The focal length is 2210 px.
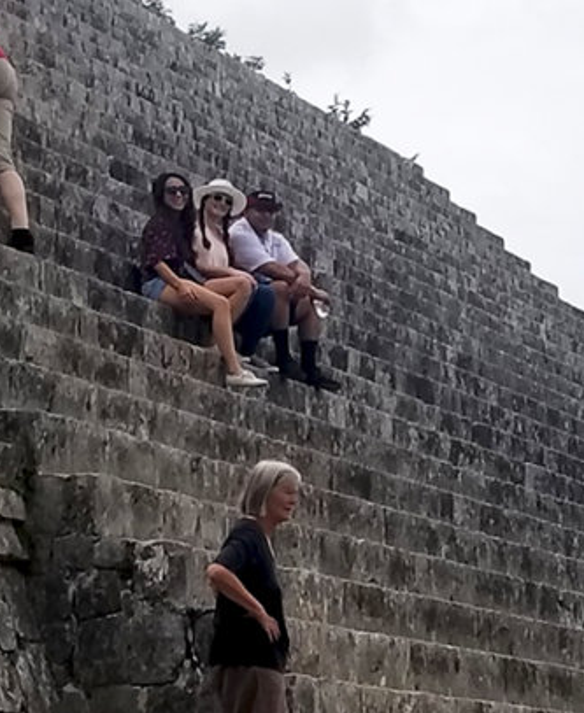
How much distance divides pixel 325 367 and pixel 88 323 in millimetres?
3716

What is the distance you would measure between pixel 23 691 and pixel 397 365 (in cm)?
832

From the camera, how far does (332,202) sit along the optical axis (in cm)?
1991

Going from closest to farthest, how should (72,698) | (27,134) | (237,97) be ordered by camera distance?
1. (72,698)
2. (27,134)
3. (237,97)

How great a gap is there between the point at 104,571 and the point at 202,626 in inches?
16.6

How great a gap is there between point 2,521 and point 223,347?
365 cm

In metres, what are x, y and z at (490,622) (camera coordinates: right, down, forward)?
(0.94, 1.27, 10.50)

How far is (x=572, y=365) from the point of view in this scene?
20845mm

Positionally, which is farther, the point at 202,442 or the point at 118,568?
the point at 202,442

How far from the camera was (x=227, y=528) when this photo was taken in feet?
29.8

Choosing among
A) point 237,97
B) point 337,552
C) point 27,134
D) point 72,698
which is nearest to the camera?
point 72,698

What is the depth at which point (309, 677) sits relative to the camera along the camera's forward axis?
26.9 ft

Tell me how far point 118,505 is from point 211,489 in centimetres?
130

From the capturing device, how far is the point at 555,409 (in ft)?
59.9

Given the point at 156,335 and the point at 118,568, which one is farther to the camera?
the point at 156,335

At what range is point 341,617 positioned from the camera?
9.30 metres

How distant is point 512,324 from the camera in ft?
67.2

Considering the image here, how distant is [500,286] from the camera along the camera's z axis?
21.6 m

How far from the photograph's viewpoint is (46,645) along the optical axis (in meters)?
7.98

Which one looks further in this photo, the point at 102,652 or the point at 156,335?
the point at 156,335

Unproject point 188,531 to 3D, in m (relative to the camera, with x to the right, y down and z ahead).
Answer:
(-0.41, 0.70, 8.77)

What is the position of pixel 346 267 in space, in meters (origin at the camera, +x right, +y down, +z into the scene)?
(0.43, -0.71, 17.78)

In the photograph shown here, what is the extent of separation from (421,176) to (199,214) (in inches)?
437
